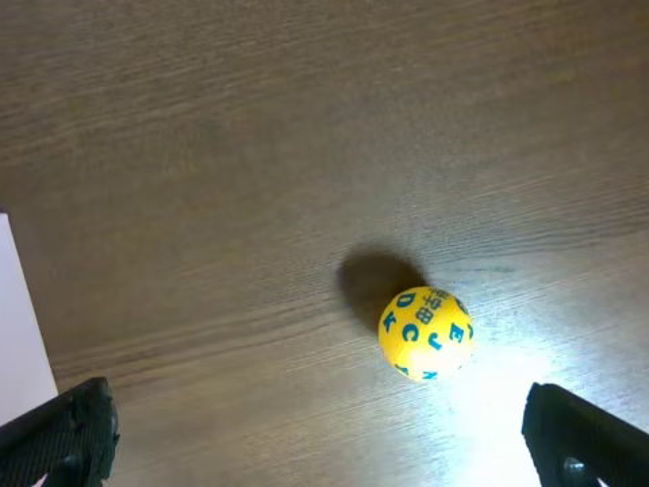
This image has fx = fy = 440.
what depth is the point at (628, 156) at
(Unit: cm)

34.2 centimetres

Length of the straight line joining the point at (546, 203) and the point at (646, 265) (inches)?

4.4 inches

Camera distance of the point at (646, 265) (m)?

0.364 metres

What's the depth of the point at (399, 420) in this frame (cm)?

36.1 centimetres

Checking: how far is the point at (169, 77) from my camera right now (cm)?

28.9 centimetres

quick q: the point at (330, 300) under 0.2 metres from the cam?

no

